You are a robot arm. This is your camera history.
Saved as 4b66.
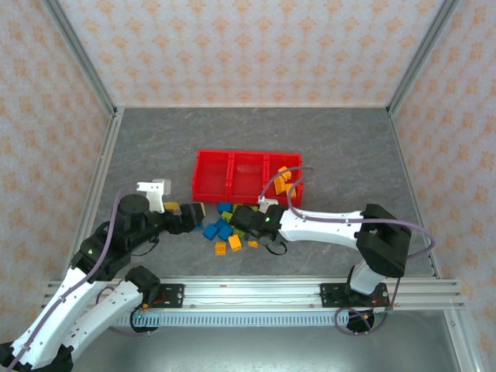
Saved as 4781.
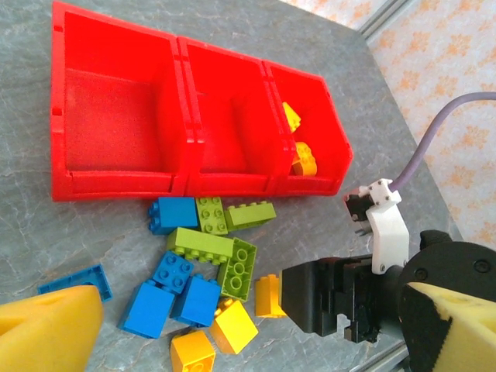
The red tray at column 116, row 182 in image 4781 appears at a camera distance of 28 centimetres.
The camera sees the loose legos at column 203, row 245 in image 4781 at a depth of 31 centimetres.
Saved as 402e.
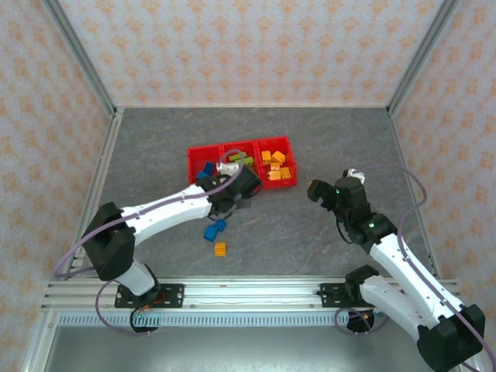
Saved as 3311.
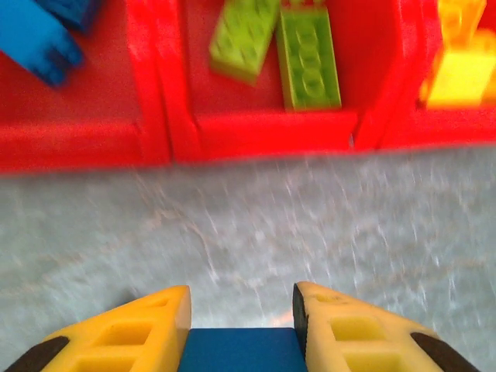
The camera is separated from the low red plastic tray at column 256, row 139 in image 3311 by 17 centimetres.
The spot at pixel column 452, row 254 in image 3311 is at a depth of 22 centimetres.
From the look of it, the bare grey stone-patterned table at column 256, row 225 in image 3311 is 20 centimetres from the camera.
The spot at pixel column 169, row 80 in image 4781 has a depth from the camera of 34 centimetres.
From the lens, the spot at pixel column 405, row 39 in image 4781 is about 81 centimetres away.
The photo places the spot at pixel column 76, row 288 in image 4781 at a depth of 9 centimetres.
